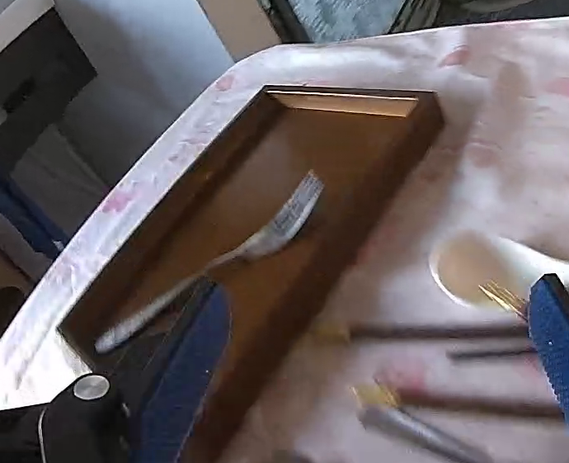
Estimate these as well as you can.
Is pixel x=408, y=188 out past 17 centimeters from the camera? yep
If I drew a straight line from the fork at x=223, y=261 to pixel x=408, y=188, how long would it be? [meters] Somewhere around 0.131 meters.
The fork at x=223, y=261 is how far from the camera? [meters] Its depth is about 0.340 meters.
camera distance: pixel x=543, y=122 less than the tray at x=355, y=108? yep
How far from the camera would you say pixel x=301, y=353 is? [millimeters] Approximately 272 millimeters.
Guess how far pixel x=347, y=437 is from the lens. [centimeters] I'd say 22.6 centimeters.
